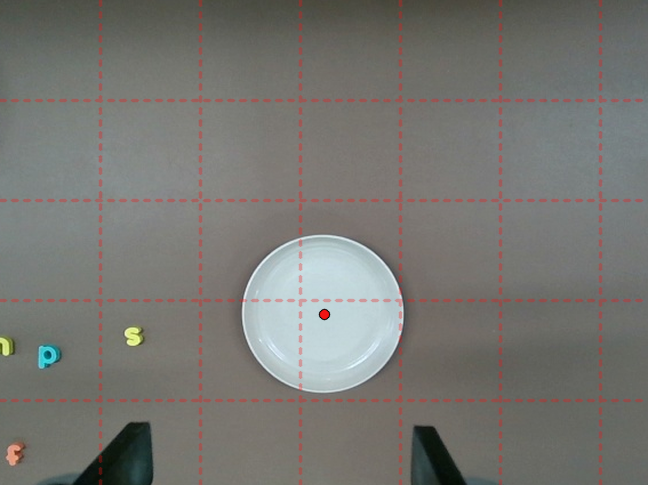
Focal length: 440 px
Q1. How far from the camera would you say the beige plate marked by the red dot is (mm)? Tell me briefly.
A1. Around 561 millimeters.

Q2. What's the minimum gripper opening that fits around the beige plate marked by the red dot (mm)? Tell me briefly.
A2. Best guess: 198 millimeters.

